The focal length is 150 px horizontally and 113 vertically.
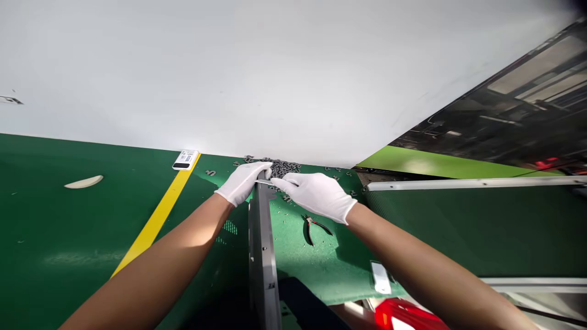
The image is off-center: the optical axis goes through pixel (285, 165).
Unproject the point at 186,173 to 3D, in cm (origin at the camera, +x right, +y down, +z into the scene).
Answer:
(-43.5, 4.4, 64.3)

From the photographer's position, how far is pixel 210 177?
2.177ft

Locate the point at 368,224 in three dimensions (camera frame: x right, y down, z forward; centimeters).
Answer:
(11.8, 10.9, 20.6)

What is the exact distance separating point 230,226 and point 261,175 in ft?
1.331

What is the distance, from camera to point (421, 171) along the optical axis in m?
1.545

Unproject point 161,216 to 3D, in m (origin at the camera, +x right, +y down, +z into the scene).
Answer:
(-0.436, 0.238, 0.517)

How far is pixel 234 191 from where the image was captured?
0.270m

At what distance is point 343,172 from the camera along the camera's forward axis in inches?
35.89

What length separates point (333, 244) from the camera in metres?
0.605

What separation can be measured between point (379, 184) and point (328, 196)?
2.127ft

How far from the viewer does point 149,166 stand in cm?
64.6

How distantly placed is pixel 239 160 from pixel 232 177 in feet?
1.638

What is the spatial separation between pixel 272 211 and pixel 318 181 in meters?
0.463

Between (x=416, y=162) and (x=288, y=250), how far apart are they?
1.624 meters

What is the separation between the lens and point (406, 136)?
4.361 ft

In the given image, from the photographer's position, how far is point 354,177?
898mm

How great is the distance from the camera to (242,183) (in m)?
0.278

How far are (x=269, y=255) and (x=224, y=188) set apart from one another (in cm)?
16.3
